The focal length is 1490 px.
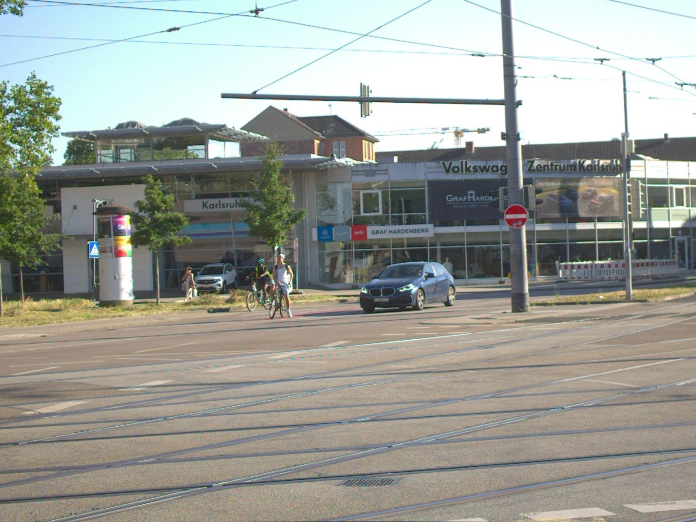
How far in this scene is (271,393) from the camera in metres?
17.6

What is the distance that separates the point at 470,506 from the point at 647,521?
125cm

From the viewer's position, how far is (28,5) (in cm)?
6500

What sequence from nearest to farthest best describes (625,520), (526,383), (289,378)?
(625,520) → (526,383) → (289,378)

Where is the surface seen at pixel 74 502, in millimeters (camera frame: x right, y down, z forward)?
(-1786, 1565, 9750)

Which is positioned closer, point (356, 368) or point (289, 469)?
point (289, 469)

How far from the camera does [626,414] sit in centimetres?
1393

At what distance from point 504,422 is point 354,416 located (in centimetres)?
161

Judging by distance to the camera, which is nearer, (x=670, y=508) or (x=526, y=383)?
(x=670, y=508)

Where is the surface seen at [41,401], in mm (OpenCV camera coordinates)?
(-3577, 1625, 17397)

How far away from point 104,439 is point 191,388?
5198 mm

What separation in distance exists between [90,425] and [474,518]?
22.4ft

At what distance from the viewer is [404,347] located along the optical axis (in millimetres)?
26017

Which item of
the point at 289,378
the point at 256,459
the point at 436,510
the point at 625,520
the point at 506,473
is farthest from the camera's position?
the point at 289,378

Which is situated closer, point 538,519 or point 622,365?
point 538,519

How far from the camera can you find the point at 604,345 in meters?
24.8

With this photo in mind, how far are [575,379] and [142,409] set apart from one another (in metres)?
5.35

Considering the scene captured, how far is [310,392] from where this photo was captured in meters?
17.5

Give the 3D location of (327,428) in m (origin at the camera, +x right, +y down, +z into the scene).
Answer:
(-0.19, 1.54, 13.75)

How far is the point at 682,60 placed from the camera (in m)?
32.2

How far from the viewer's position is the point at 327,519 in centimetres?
887

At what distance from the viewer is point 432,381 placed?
18716mm

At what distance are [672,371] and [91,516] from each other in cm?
1116
